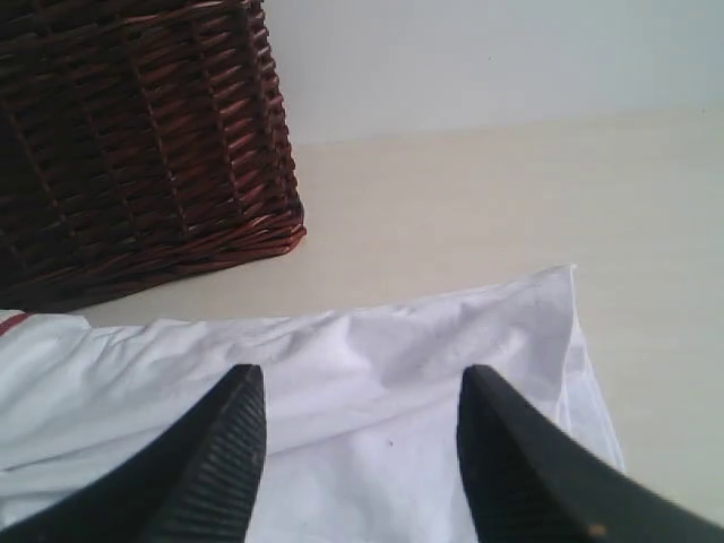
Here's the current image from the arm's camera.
Checking: how far is the large crumpled white cotton T-shirt @ (396, 362) from my camera right now?
Its depth is about 366 mm.
Say the depth of point (402, 519).
Its depth is about 281 mm.
Point (454, 428) vs point (706, 96): is the first one farther from the camera?
no
What's the distance from my viewpoint to point (431, 153)?
Maybe 616 mm.
What's the depth of point (388, 250) in this frame?
473 mm from the camera.
How far is point (636, 410) from me, looking through this camera?
Point (636, 410) sits about 316 mm away.
Let me know the depth of point (494, 307).
It's about 399 mm away.
Give me the direct distance from the large crumpled white cotton T-shirt @ (396, 362) to point (388, 250).
They're about 130 mm apart.
